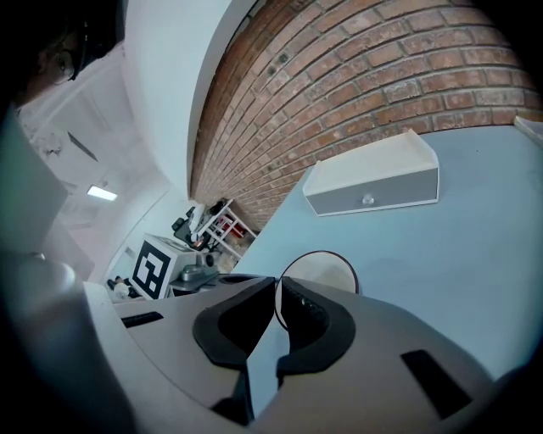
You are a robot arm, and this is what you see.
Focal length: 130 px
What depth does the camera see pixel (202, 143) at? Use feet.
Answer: 3.2 feet.
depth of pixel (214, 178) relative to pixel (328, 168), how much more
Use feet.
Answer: 3.7 feet.
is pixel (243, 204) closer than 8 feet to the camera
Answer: Yes.
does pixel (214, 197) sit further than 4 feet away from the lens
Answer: Yes.
